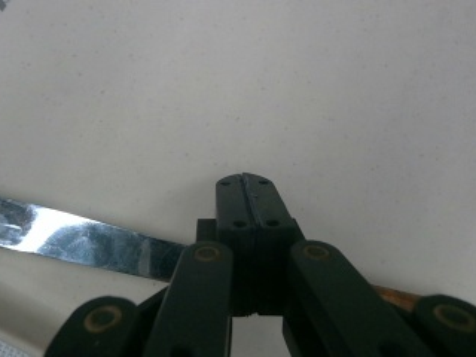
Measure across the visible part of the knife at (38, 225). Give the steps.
Real size ≈ 1.6 cm
Opposite edges: (33, 253), (43, 206)
Size in the image = sqrt((43 - 33)^2 + (253 - 206)^2) = 48 px
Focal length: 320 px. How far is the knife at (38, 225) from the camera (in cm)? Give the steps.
Depth = focal length * real size / size in the image = 320 * 1.6 / 48 = 10.7 cm
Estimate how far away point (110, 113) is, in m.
0.112
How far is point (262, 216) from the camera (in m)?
0.079
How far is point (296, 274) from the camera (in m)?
0.067
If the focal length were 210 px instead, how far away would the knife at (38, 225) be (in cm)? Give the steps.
Depth = focal length * real size / size in the image = 210 * 1.6 / 48 = 7.0 cm
